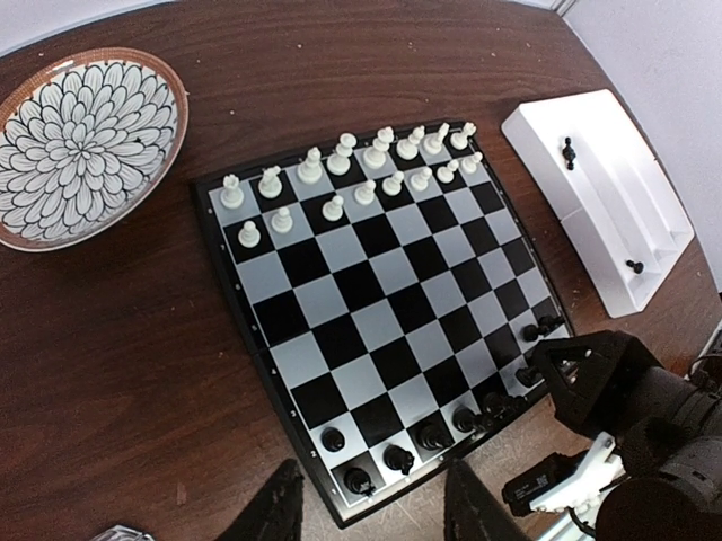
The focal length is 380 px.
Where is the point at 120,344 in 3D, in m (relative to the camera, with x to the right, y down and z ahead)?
(-0.184, 0.046, 0.235)

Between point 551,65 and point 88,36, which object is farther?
point 551,65

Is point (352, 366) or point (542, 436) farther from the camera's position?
point (542, 436)

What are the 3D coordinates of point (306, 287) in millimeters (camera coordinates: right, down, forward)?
(-47, 5, 273)

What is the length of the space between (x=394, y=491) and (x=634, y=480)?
0.184 meters

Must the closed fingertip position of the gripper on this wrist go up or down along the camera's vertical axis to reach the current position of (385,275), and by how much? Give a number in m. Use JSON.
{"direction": "up", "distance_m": 0.058}

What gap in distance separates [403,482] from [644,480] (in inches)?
7.34

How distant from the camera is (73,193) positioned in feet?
0.790

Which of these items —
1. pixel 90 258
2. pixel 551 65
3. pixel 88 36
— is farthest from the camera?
pixel 551 65

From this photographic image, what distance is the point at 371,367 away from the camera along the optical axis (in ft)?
0.889

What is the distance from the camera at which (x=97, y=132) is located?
0.258m

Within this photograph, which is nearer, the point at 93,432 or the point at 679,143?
the point at 93,432

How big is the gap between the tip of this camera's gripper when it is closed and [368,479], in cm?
17.3

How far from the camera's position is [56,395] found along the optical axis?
0.681ft

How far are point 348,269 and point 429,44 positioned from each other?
340 mm

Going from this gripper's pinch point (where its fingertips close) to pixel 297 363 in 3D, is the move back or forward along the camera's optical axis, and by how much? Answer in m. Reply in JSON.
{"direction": "forward", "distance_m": 0.164}

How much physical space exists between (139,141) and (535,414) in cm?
43.1

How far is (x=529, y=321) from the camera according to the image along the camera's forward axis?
1.065 ft

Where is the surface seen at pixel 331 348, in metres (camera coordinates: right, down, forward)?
(-0.028, 0.048, 0.266)

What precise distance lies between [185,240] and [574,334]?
14.38 inches

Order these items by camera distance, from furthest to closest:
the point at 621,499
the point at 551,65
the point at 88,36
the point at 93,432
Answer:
1. the point at 551,65
2. the point at 88,36
3. the point at 93,432
4. the point at 621,499

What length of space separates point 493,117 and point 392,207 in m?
0.213

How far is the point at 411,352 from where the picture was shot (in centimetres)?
28.3

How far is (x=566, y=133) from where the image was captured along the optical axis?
43.2cm

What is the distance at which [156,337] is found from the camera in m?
0.245

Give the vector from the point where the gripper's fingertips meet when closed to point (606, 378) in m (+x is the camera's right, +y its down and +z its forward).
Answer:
(0.134, 0.002, 0.092)

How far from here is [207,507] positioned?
0.222 m
